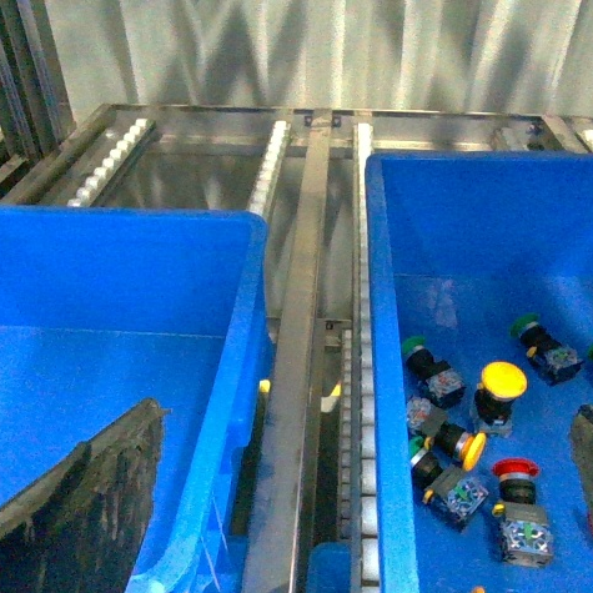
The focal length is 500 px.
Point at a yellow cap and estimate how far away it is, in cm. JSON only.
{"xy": [503, 377], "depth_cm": 47.7}
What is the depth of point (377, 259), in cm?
43.7
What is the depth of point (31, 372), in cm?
54.1
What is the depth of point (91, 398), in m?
0.516
